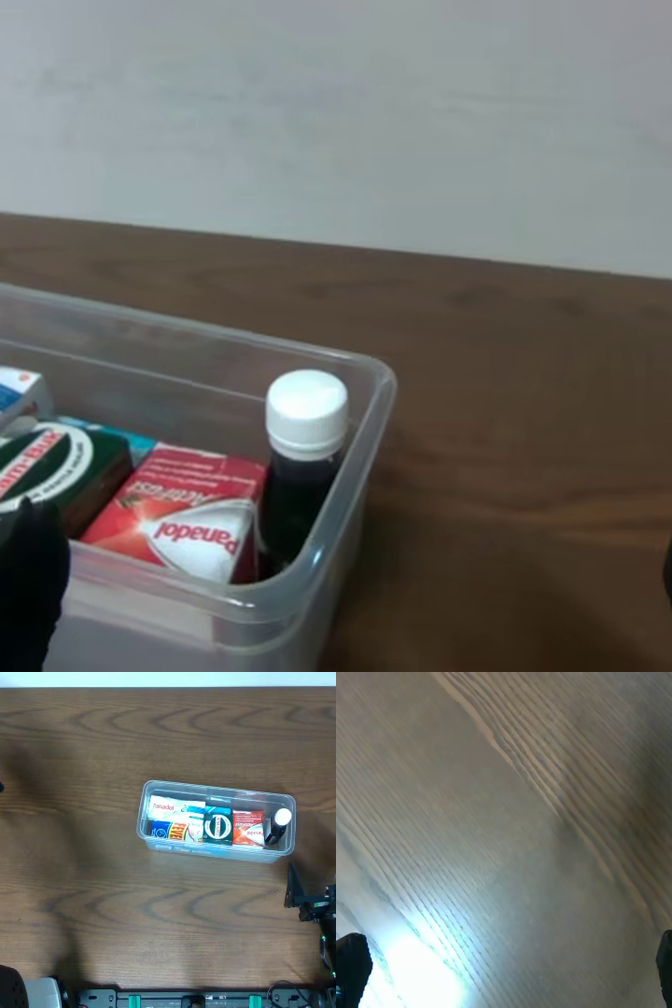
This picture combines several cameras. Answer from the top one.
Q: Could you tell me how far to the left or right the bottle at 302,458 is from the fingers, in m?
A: 0.022 metres to the left, roughly.
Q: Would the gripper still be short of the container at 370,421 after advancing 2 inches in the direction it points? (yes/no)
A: yes
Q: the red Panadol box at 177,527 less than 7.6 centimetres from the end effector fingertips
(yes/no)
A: no
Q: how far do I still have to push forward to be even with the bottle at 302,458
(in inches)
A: Close to 4.0 inches.
